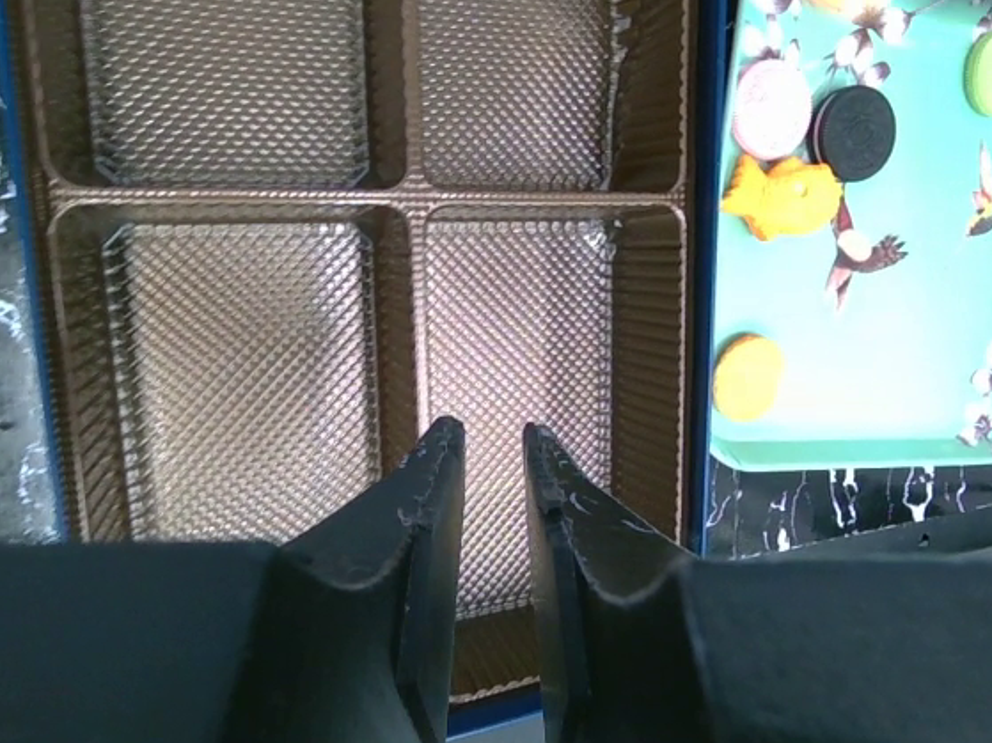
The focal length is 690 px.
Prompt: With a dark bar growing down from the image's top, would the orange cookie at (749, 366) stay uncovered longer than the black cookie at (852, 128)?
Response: yes

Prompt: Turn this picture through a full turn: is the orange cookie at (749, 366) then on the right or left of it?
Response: right

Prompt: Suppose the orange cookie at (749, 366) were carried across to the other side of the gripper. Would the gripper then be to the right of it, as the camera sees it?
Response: yes

